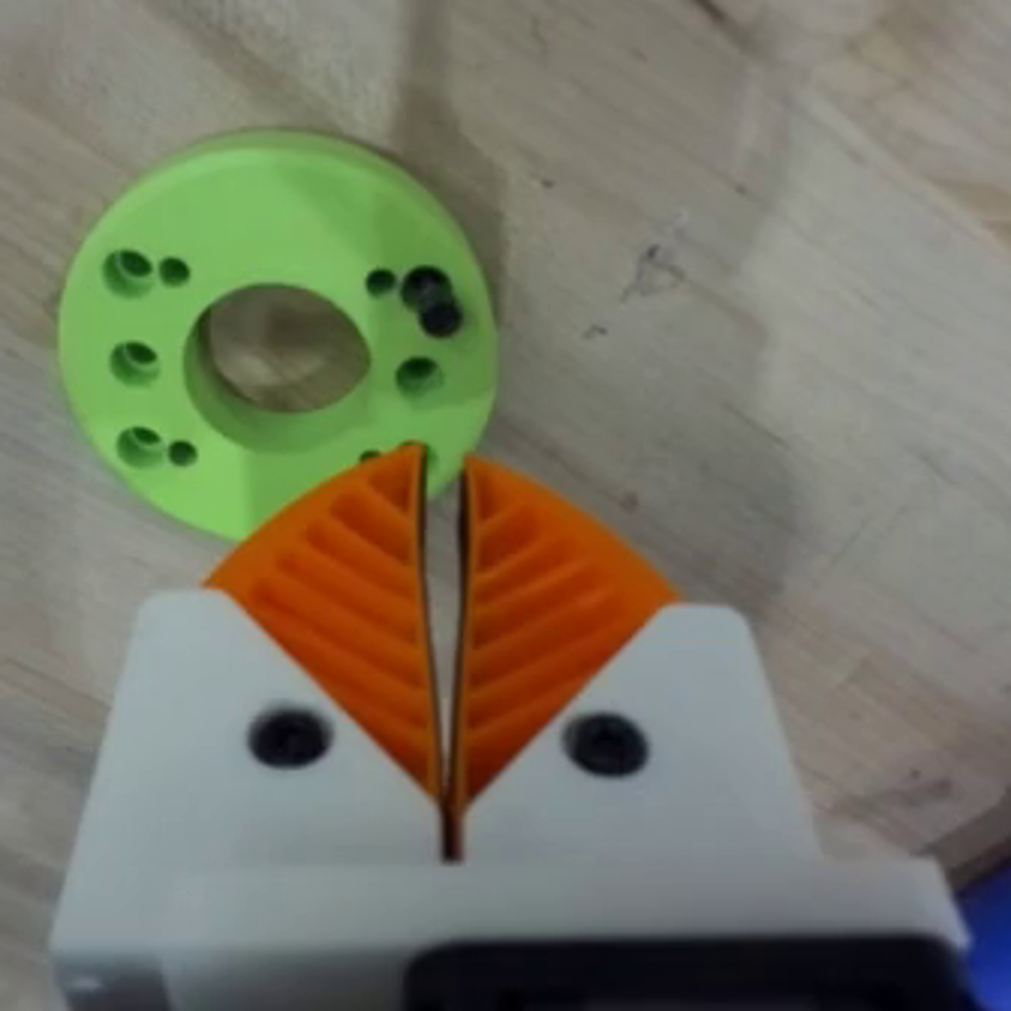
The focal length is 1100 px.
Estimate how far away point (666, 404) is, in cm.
24.8
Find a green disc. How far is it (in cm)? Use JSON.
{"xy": [272, 209], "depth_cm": 20.7}
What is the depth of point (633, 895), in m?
0.104
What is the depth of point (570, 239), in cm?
22.9
